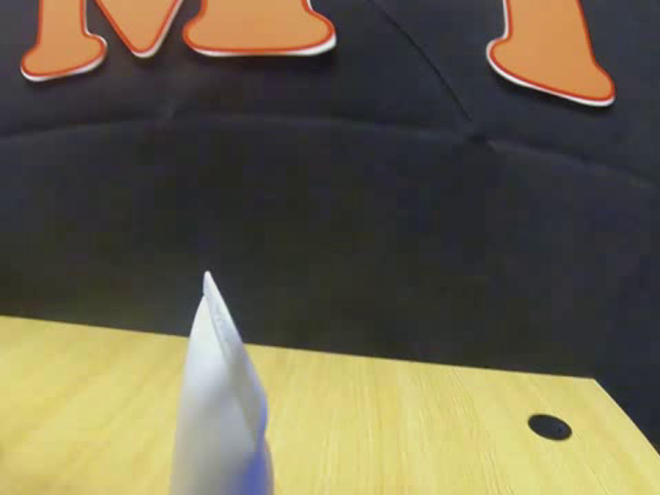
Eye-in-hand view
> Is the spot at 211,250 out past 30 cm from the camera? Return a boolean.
true
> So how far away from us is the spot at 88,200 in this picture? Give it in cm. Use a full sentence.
The spot at 88,200 appears at a camera distance of 48.3 cm.
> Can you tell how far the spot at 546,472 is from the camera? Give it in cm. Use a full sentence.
Measured from the camera, the spot at 546,472 is 33.8 cm away.
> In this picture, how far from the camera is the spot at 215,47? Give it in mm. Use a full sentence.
Relative to the camera, the spot at 215,47 sits at a depth of 417 mm.
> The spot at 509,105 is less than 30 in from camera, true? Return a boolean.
true
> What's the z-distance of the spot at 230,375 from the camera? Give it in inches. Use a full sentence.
The z-distance from the camera to the spot at 230,375 is 3.4 in.
